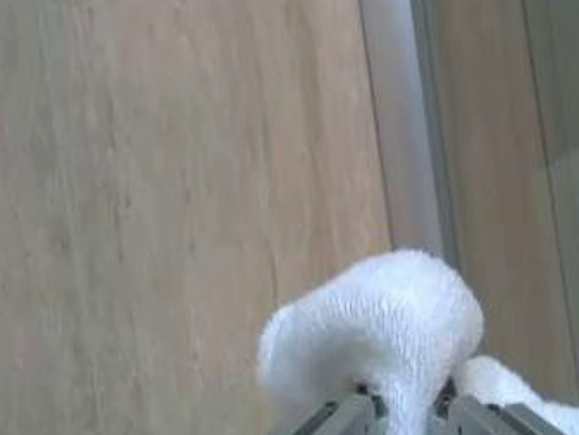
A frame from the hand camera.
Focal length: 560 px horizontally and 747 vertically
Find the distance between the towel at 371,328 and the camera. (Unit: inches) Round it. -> ~7 in.
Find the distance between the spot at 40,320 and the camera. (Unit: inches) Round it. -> ~8 in.
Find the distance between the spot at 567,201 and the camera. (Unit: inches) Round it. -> ~14 in.
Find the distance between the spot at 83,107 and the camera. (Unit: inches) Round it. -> ~9 in.
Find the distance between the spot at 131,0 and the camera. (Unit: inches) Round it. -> ~10 in.
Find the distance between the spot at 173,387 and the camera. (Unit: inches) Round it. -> ~10 in.
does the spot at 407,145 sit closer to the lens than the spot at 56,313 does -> No.
